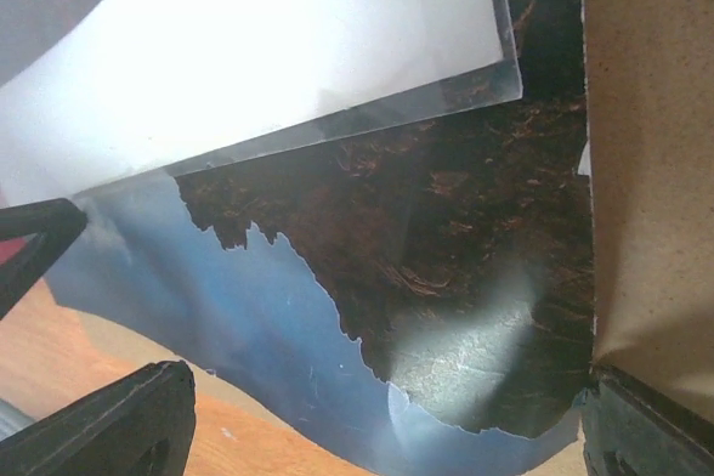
Q1. Quick one: fingertip distance to the speckled brown board at column 668, row 175?
A1. About 6.4 cm straight-line.

